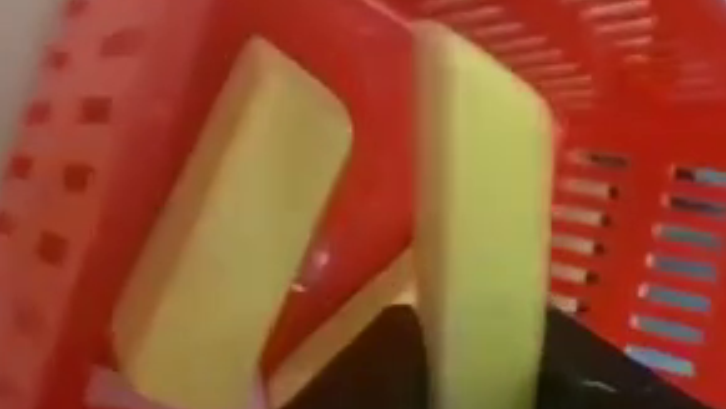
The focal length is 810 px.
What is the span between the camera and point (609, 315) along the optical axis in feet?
0.626

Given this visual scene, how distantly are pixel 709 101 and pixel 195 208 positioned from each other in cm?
11.9

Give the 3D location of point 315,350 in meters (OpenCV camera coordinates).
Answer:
(-0.009, 0.028, 0.155)

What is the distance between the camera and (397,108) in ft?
0.553

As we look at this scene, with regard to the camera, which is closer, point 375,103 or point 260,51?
point 260,51

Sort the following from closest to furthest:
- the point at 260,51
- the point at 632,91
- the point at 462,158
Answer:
the point at 462,158 < the point at 260,51 < the point at 632,91

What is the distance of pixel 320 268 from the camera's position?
6.30 inches

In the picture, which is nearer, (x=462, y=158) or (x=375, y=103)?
(x=462, y=158)

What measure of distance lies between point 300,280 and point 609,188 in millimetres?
85

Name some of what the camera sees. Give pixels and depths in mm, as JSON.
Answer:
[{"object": "yellow block", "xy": [482, 295], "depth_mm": 83}, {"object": "red bin", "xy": [642, 108], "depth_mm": 190}]

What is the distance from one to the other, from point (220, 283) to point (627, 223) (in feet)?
0.358

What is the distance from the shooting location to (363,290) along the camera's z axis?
165 mm

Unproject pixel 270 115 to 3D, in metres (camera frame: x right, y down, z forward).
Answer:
(-0.014, -0.014, 0.128)

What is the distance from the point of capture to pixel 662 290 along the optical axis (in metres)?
0.185

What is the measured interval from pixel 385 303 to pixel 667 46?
0.249 feet

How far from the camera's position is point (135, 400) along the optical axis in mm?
136

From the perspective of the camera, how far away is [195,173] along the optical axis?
125mm

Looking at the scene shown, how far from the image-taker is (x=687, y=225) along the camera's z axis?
0.184 meters
